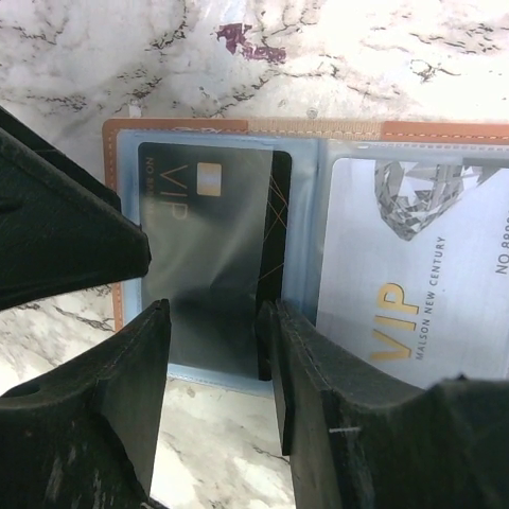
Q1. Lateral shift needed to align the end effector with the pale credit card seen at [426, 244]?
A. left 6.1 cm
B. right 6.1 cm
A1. B. right 6.1 cm

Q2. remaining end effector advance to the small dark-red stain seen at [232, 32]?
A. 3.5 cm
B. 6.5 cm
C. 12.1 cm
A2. B. 6.5 cm

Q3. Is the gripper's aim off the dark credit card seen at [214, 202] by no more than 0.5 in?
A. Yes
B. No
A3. B. No

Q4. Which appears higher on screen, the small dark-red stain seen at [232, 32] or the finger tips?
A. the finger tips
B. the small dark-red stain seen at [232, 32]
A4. B. the small dark-red stain seen at [232, 32]

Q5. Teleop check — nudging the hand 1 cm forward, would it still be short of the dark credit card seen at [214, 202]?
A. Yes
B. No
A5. A. Yes

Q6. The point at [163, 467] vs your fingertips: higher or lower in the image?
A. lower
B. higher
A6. A. lower

